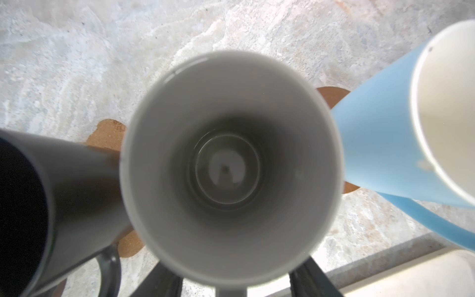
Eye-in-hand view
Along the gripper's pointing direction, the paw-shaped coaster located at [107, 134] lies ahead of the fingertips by 9.8 cm.
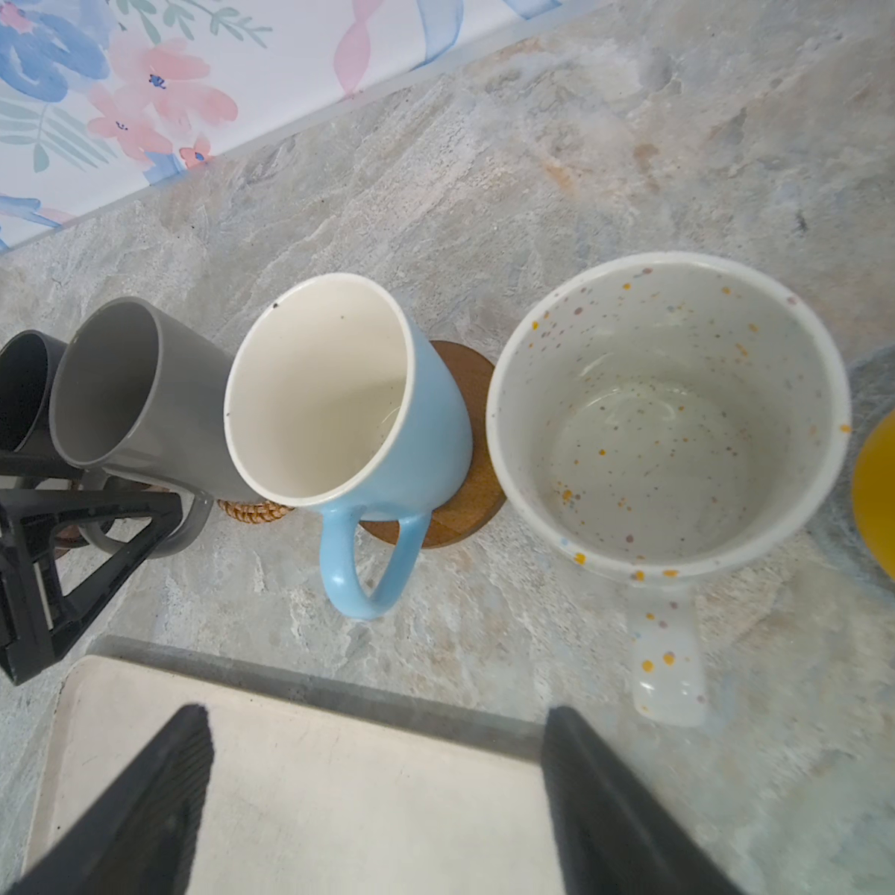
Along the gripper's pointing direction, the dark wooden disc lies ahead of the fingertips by 14.8 cm.
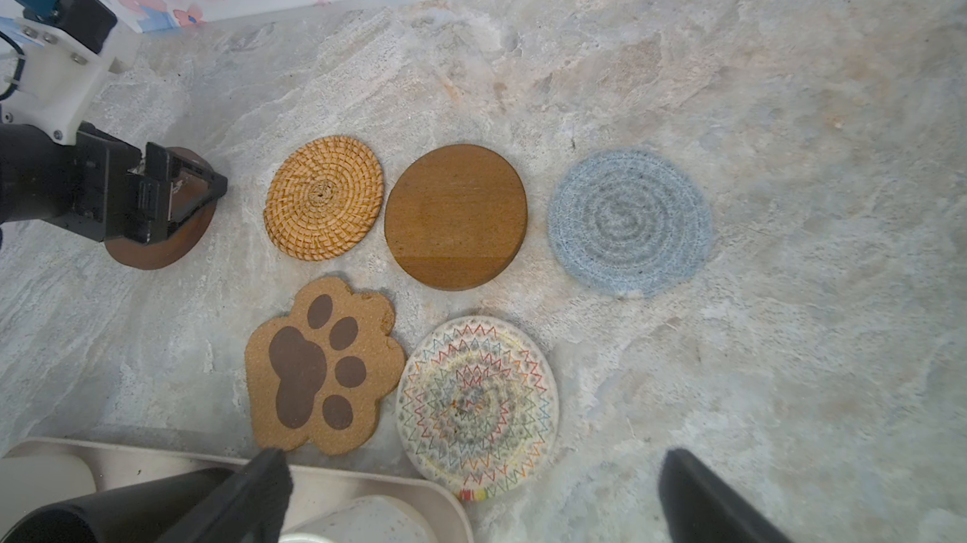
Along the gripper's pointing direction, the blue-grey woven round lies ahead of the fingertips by 18.8 cm.
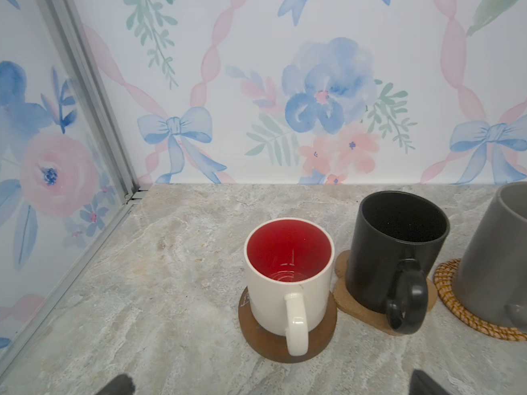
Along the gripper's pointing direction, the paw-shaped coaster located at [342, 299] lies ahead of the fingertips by 18.2 cm.
